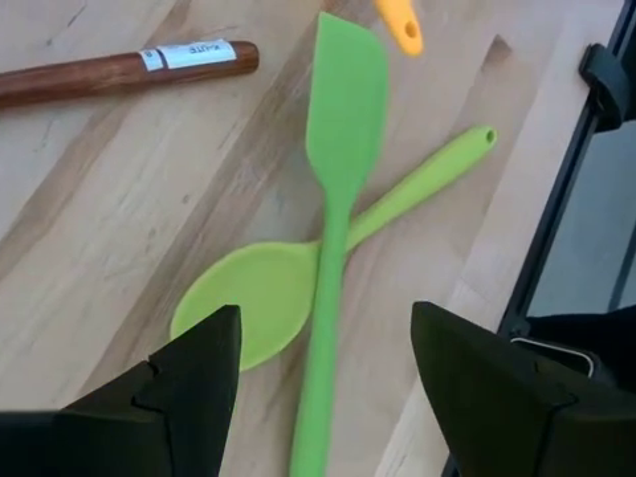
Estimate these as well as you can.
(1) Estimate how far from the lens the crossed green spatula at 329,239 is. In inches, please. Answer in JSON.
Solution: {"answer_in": 6.7}
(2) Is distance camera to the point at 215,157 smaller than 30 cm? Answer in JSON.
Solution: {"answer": true}
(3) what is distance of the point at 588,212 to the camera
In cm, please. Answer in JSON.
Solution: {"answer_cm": 193.1}
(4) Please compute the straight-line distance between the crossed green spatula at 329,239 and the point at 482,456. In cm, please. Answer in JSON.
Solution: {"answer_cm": 10.2}
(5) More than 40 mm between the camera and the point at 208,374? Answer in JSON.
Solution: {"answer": true}
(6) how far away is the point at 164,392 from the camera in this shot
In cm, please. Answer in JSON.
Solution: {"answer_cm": 6.1}
